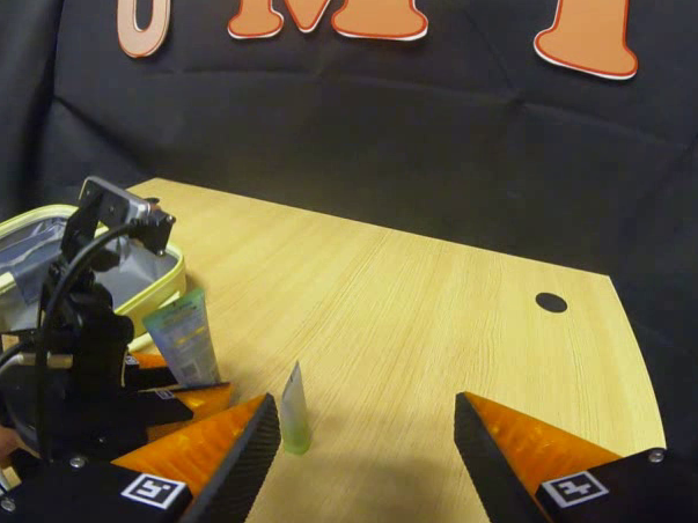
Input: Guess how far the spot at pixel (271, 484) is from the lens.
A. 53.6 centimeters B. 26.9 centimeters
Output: B
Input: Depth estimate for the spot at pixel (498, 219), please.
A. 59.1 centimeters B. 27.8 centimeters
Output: A
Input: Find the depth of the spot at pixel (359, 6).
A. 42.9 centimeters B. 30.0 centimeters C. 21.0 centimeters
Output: A
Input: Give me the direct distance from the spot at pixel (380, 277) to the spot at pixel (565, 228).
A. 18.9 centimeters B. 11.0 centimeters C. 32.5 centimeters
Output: C
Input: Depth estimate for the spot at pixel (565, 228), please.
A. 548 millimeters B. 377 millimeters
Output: A
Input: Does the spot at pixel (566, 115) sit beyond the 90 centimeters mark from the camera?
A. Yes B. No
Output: B
